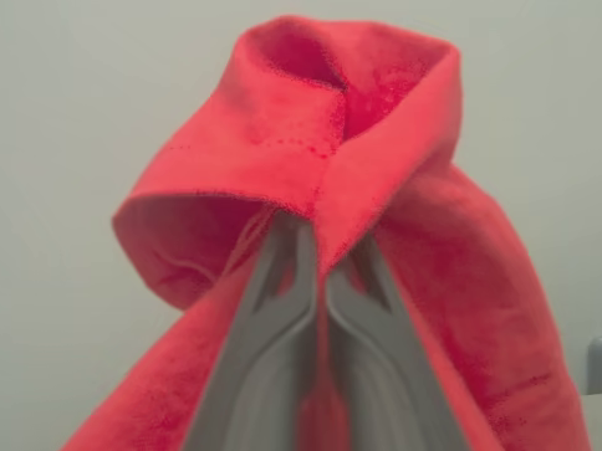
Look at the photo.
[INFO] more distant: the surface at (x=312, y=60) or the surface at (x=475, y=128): the surface at (x=475, y=128)
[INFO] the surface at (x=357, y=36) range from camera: 12 centimetres
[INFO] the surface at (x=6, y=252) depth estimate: 68 centimetres
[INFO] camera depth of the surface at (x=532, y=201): 69 centimetres
